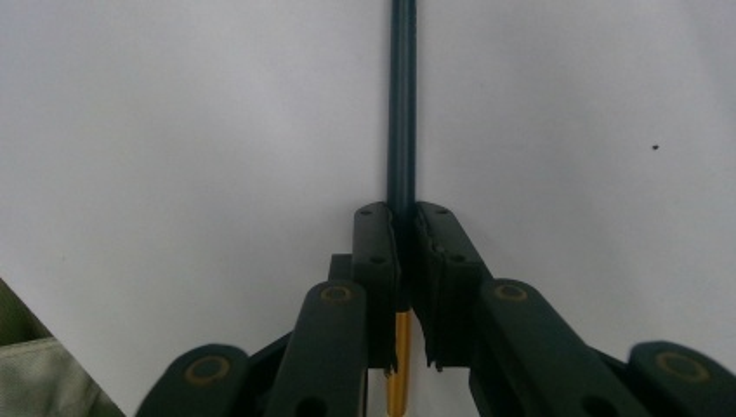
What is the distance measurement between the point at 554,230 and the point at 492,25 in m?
0.060

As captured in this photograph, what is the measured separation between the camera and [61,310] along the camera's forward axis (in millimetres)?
116

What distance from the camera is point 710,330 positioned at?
11.6 centimetres

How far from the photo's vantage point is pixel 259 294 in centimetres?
11.5

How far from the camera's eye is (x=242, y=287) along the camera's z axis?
0.115m

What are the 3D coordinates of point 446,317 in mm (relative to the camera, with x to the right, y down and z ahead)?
(15, 21, 72)

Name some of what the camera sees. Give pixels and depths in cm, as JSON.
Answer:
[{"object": "dark pencil", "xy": [401, 105], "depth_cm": 10.1}]

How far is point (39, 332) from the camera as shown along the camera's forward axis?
17.5 cm

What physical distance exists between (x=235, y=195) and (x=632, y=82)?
11.4 centimetres

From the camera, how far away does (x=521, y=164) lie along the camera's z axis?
0.347 ft

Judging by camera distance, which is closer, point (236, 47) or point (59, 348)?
point (236, 47)

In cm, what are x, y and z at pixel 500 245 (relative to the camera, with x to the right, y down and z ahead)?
(3.9, 1.1, 11.1)

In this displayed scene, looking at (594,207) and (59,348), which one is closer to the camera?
(594,207)

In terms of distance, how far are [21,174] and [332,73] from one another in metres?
0.094

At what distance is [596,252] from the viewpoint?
11.1 cm

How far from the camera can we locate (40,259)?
113mm

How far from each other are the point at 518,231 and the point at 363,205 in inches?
1.81

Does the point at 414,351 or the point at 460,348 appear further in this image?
the point at 414,351
